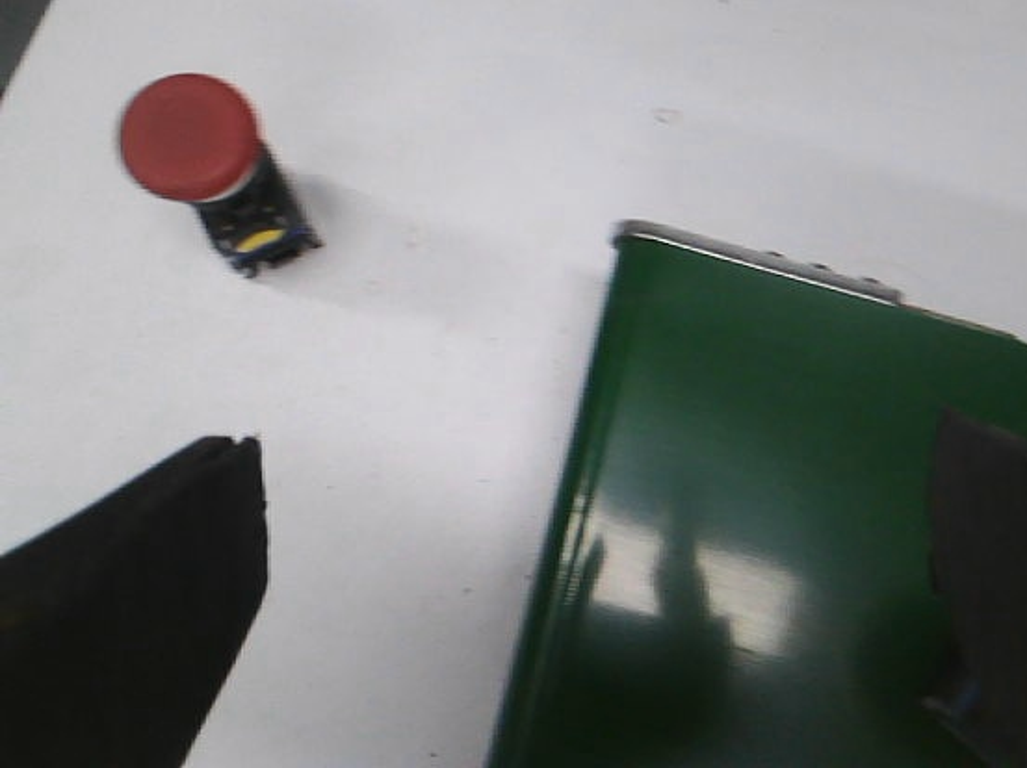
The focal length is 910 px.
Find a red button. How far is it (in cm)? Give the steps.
Location: (188, 128)
Endpoints: (119, 138), (259, 138)
Span in pixels = 259 - 119 = 140 px
Physical span ≈ 3.7 cm
Depth = focal length × physical span / span in pixels = 910 × 3.7 / 140 = 24.1 cm
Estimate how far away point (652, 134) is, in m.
0.341
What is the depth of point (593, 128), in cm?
34.1
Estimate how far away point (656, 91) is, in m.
0.347
